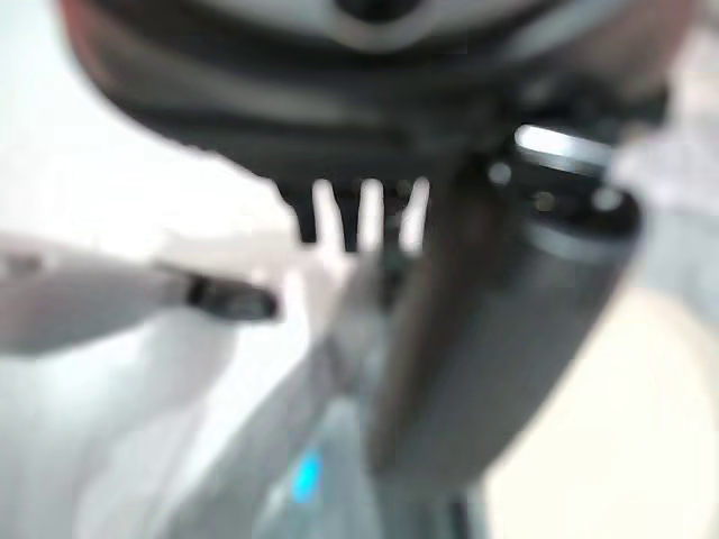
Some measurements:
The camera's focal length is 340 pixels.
Q: Camera-to-surface at (152, 33) range? In centimeters, please.
A: 3.8
Q: From the camera, how far is the surface at (234, 309)? In centimeters, please.
A: 51.9
Q: Let me know the depth of the surface at (345, 170). In centimeters, please.
A: 6.5
Q: As seen in the photo, which lies farther from the camera: the surface at (434, 495) or the surface at (660, 24)?
A: surface at (434, 495)
Q: distance from camera to the surface at (679, 319)? In centimeters, please.
A: 17.4
Q: I need to know if the surface at (399, 167) is closer than 4cm to the camera.
A: nope
Q: Using depth, how far is the surface at (345, 170) from the surface at (399, 167)? In centimeters, please.
A: 1.1
